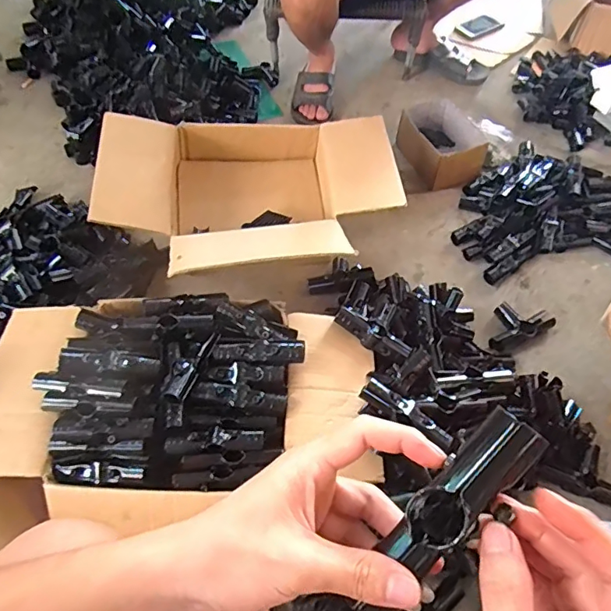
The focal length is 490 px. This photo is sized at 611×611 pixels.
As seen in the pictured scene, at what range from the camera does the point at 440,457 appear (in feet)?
0.877

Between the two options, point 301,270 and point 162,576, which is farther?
point 301,270

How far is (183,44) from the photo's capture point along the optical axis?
4.493ft

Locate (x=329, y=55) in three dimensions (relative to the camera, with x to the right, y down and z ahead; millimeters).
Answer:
(63, -665, 1311)

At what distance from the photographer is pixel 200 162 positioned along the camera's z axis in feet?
3.399

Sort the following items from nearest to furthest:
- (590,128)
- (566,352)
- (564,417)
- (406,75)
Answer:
(564,417), (566,352), (590,128), (406,75)

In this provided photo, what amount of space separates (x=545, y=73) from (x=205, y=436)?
137.2 centimetres

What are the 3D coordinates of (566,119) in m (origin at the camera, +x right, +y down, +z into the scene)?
(0.687, -0.488, 1.294)

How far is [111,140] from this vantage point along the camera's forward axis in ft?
2.899

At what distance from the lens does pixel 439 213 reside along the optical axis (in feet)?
3.720

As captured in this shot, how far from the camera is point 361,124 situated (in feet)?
3.375

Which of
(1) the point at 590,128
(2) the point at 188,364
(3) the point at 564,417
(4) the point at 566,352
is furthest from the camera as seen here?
(1) the point at 590,128

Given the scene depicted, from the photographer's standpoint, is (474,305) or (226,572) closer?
(226,572)

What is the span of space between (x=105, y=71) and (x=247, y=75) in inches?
14.58

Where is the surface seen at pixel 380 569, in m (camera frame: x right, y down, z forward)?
(0.037, 0.130, 0.243)

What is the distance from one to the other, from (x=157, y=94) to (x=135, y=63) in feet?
0.493

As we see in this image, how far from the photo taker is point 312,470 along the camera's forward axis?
0.267 m

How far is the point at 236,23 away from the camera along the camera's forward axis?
1528 mm

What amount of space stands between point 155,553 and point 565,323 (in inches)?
36.65

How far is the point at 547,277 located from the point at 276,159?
2.107 ft

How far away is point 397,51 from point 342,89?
24.5cm

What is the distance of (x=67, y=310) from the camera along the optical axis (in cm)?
74.9

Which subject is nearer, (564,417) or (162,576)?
(162,576)
